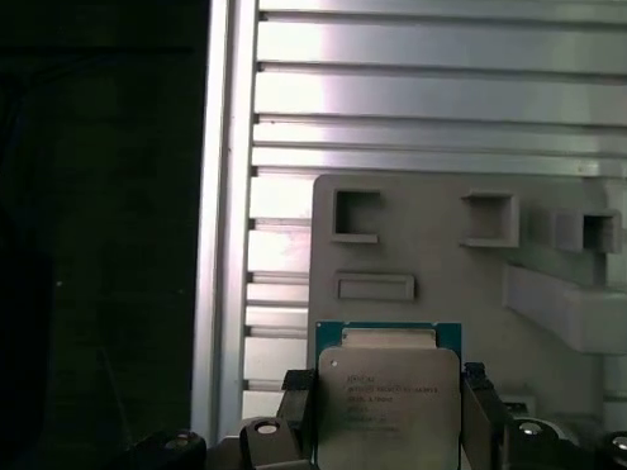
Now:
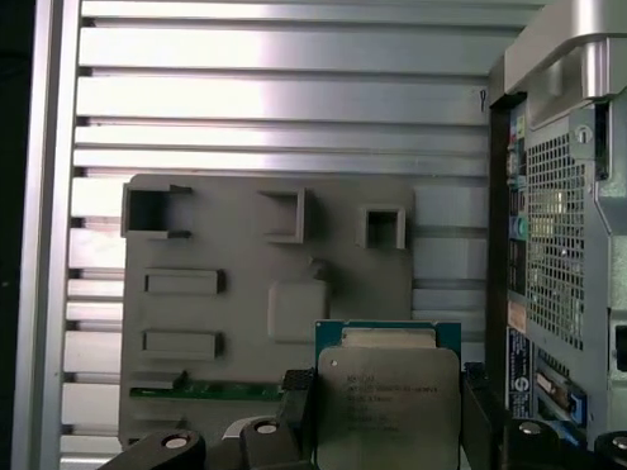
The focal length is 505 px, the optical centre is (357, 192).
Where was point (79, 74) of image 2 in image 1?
[256, 69]
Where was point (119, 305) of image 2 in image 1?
[302, 311]
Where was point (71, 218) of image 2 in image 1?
[248, 219]
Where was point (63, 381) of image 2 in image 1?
[243, 389]
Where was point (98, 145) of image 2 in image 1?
[277, 143]
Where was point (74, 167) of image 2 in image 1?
[251, 167]
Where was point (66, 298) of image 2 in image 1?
[245, 302]
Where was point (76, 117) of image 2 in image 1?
[254, 114]
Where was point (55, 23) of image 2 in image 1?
[230, 16]
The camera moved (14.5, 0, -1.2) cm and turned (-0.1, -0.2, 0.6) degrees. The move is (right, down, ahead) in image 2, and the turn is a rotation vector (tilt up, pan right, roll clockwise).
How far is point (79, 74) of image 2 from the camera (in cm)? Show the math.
Same point in image 1: (256, 69)
Lens distortion: small
Corrected for the turn = (256, 69) rotated by (0.1, 0.2, -0.6) degrees = (257, 69)
Parallax in x = 257 - 79 = 178 px
Pixels from centre = 257 - 357 = -100 px
Depth = (focal length · move right - pixels from centre · move ahead) / parallax = (505 · 14.5 - (-100) · (-1.2)) / 178 = (7322.5 - 120) / 178 = 7202.5 / 178 = 40.5 cm
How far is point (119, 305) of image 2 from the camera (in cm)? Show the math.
Same point in image 1: (302, 311)
Lens distortion: small
Corrected for the turn = (302, 311) rotated by (0.1, 0.2, -0.6) degrees = (305, 311)
Parallax in x = 305 - 119 = 186 px
Pixels from centre = 305 - 357 = -52 px
Depth = (focal length · move right - pixels from centre · move ahead) / parallax = (505 · 14.5 - (-52) · (-1.2)) / 186 = (7322.5 - 62.4) / 186 = 7260.1 / 186 = 39.0 cm
